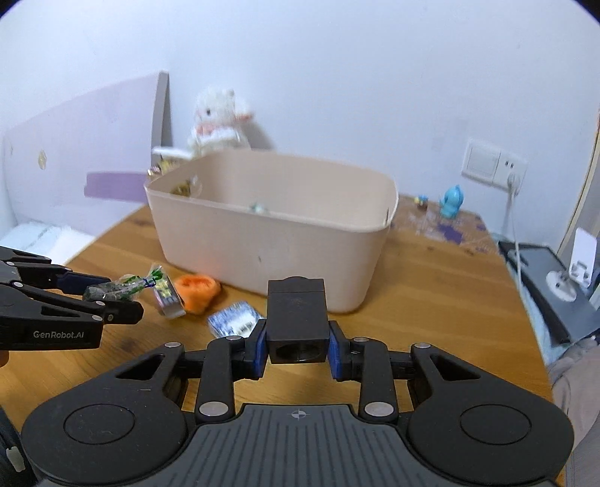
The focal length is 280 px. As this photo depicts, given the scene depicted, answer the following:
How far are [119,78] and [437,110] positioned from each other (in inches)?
36.17

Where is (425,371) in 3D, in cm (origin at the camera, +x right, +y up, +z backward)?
(3.8, -3.2, -7.3)

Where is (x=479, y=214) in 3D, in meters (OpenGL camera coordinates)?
(0.456, 0.124, -0.587)

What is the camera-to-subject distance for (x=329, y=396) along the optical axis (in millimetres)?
227

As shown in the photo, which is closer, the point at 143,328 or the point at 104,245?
the point at 143,328

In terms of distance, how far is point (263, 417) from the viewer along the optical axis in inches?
2.18

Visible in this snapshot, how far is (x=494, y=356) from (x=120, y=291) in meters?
0.385

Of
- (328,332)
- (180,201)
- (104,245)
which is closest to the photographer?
(328,332)

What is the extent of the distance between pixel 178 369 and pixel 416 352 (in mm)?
78

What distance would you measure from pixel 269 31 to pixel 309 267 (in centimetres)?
58.5

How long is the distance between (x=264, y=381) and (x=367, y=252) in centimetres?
14.9

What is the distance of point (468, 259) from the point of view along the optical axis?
1.375 ft

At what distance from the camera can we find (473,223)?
53.4 cm

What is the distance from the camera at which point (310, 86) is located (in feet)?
1.783

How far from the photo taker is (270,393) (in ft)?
0.745

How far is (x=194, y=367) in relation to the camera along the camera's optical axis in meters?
0.086

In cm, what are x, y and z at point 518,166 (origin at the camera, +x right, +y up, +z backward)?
(52.5, 23.1, -48.3)

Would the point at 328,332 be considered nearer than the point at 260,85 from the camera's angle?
Yes

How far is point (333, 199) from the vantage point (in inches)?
16.52

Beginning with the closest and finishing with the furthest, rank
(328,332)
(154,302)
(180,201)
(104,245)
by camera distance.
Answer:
(328,332), (180,201), (154,302), (104,245)

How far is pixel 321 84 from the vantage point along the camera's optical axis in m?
0.533

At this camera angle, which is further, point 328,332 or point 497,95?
point 497,95

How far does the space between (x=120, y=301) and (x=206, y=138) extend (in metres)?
0.479
